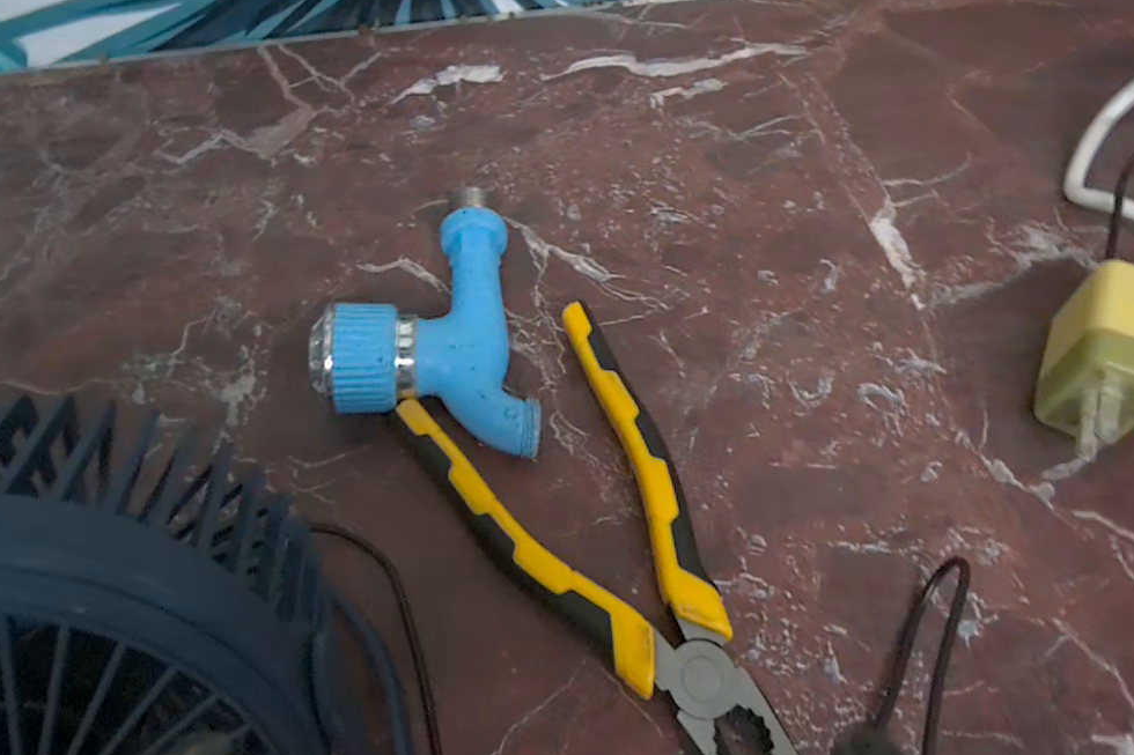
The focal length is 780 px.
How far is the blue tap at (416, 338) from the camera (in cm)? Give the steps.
Real span ≈ 7.2 cm
Opposite edges: (309, 358), (505, 322)
Span in pixels = sqrt((505 - 309)^2 + (358 - 322)^2) = 199 px
Distance from the camera = focal length * real span / span in pixels = 780 * 7.2 / 199 = 28.2 cm
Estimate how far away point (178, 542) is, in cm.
15.6
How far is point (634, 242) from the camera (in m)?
0.334
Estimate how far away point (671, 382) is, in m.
0.299
